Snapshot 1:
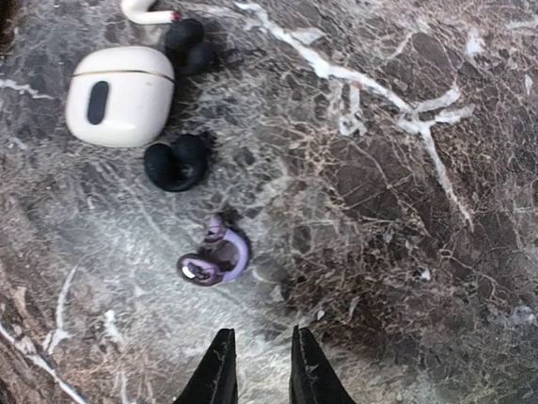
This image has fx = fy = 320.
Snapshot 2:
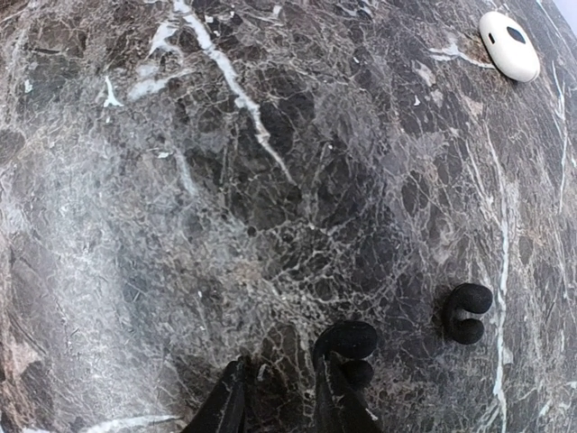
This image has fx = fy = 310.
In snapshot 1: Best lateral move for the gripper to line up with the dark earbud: left.
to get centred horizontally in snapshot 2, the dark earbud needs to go left.
